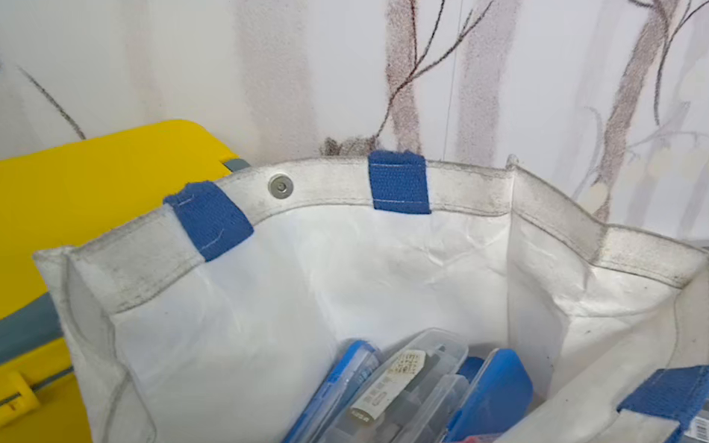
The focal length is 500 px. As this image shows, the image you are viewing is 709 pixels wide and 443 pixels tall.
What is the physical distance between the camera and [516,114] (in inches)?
20.18

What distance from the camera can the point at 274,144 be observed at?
51.0 centimetres

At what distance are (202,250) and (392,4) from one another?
272 mm

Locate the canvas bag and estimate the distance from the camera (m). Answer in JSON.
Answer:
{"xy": [458, 186], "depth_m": 0.306}

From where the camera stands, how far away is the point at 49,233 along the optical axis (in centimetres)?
33.7

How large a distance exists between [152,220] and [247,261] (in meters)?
0.06

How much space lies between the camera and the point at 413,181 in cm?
32.1

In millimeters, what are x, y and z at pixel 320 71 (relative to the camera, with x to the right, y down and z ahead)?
(-22, -119, 477)

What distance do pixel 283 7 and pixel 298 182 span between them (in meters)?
0.17

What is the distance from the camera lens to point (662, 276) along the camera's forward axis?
248mm

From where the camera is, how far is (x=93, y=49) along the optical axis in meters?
0.46

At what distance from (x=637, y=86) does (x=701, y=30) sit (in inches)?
3.23

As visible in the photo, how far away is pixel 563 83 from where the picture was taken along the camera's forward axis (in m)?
0.50

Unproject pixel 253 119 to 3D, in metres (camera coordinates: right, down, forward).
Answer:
(-0.079, -0.080, 0.496)

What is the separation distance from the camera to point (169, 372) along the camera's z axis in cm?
25.9

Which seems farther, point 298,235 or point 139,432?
point 298,235

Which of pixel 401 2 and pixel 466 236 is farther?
pixel 401 2

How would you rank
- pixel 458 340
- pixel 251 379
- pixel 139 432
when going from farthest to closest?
pixel 458 340 → pixel 251 379 → pixel 139 432
